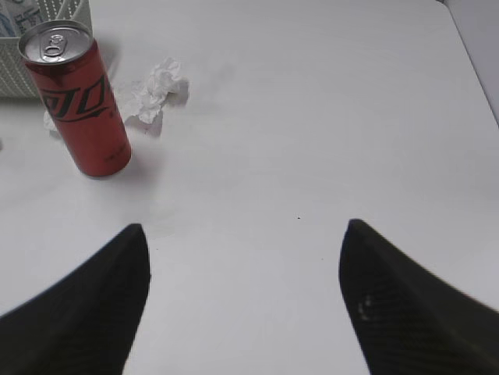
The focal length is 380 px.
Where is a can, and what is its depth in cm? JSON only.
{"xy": [59, 50], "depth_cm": 28.0}
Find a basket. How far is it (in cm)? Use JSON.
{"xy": [16, 83], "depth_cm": 41.3}
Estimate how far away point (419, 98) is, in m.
0.477
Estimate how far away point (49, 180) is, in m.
0.378
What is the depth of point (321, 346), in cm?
29.8
